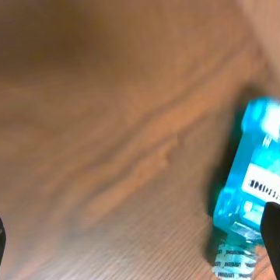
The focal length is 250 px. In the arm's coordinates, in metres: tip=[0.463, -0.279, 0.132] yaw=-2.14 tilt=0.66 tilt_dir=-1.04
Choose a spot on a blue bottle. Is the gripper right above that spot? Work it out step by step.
Blue bottle: at (260, 183)
Going straight down, the gripper lands at: (75, 201)
Offset right in the image ≈ 0.165 m
Offset up in the image ≈ 0.017 m
Image right, in the arm's axes = (cos(yaw), sin(yaw)) = (cos(-2.14), sin(-2.14)) = (-0.539, -0.842)
Image up, in the arm's axes = (-sin(yaw), cos(yaw)) = (0.842, -0.539)
Move = offset right × image right + offset up × image up = 0.165 × (-0.539, -0.842) + 0.017 × (0.842, -0.539) = (-0.075, -0.148) m
Target = tip + move = (0.463, -0.279) + (-0.075, -0.148) = (0.388, -0.427) m
Distance to move = √((-0.075)² + (-0.148)²) = 0.166 m
Lined up (within 0.02 m)? 0.166 ≥ 0.02, so no
